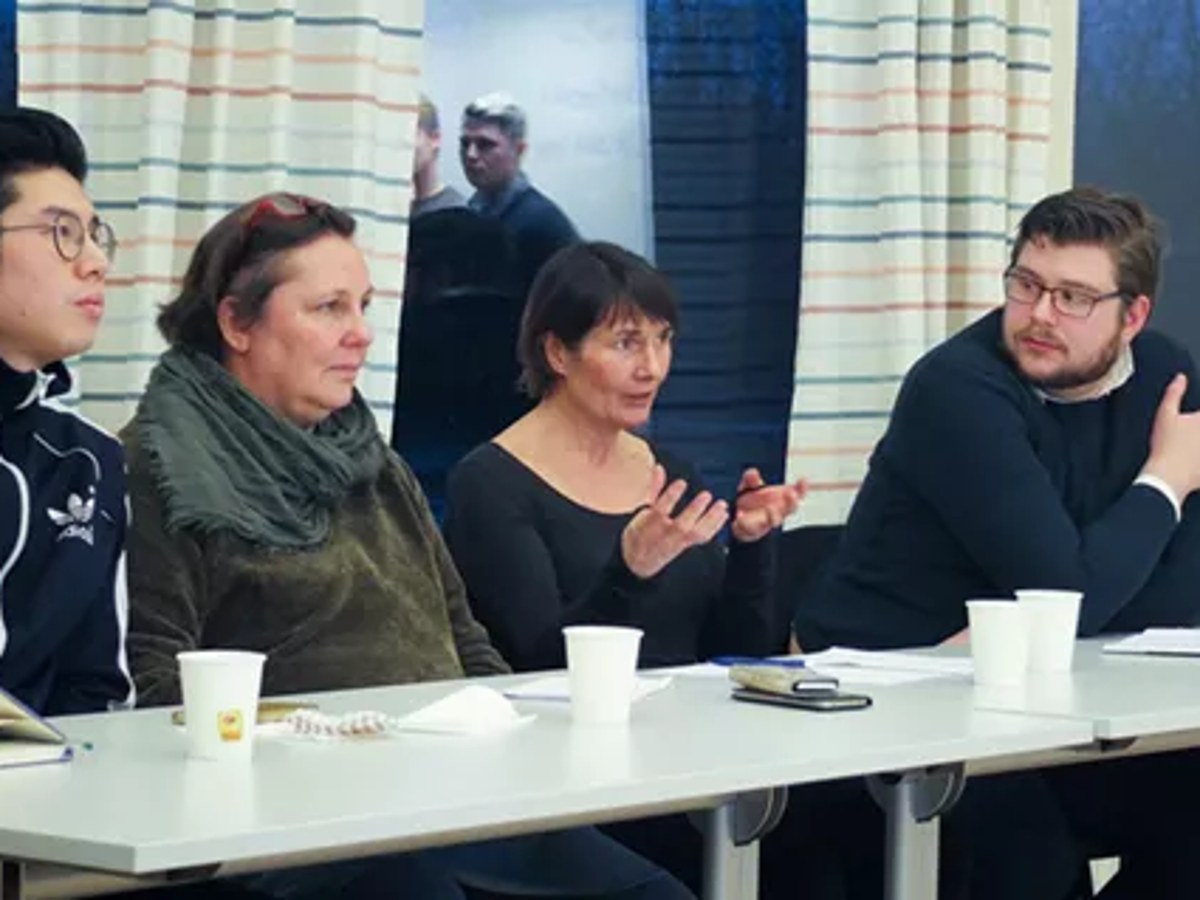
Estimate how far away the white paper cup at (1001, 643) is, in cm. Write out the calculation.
Opposite edges: (997, 600), (997, 688)
Real size parallel to the image plane ~ 9.6 cm
Apparent size = 688 - 600 = 88 px
Focal length ~ 2440 px
Distance from the camera = focal length * real size / apparent size = 2440 * 9.6 / 88 = 266.2 cm
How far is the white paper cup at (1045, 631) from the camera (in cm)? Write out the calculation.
Opposite edges: (1047, 589), (1047, 674)
Real size parallel to the image plane ~ 9.7 cm
Apparent size = 674 - 589 = 85 px
Distance from the camera = focal length * real size / apparent size = 2440 * 9.7 / 85 = 278.4 cm
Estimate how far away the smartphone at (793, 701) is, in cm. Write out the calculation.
Opposite edges: (732, 698), (873, 704)
Real size parallel to the image plane ~ 14.1 cm
Apparent size = sqrt((873 - 732)**2 + (704 - 698)**2) = 141 px
Distance from the camera = focal length * real size / apparent size = 2440 * 14.1 / 141 = 244.0 cm
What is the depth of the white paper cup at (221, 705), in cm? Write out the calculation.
Opposite edges: (221, 650), (221, 760)
Real size parallel to the image plane ~ 8.9 cm
Apparent size = 760 - 650 = 110 px
Distance from the camera = focal length * real size / apparent size = 2440 * 8.9 / 110 = 197.4 cm
